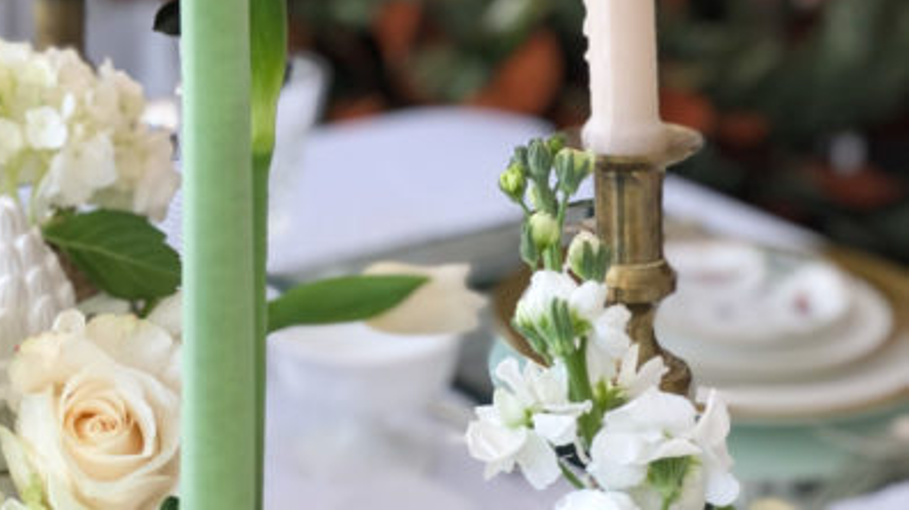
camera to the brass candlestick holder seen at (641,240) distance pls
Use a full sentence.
In this image, the depth of the brass candlestick holder seen at (641,240) is roughly 0.90 m.

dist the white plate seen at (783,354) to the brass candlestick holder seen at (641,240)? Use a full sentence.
As the crow flies, the white plate seen at (783,354) to the brass candlestick holder seen at (641,240) is 0.81 m.

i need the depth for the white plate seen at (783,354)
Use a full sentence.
Seen from the camera, the white plate seen at (783,354) lies at a depth of 1.68 m.

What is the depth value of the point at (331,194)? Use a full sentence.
The point at (331,194) has a depth from the camera of 2.17 m.

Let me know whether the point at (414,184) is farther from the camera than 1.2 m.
yes

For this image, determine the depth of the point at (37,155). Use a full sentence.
The point at (37,155) has a depth from the camera of 1.01 m.

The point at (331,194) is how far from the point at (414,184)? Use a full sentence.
The point at (414,184) and the point at (331,194) sit about 0.07 m from each other.

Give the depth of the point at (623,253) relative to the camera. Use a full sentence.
The distance from the camera to the point at (623,253) is 0.90 m.

